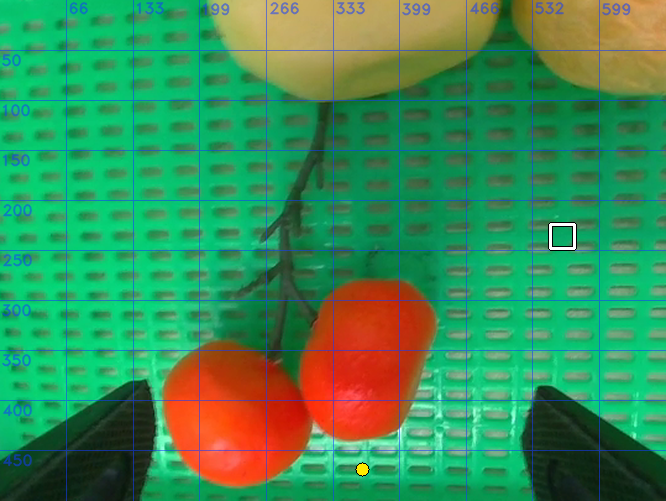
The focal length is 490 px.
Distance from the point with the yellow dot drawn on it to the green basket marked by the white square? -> 0.097 m.
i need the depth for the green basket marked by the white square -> 0.140 m.
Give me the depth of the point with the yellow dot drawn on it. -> 0.160 m.
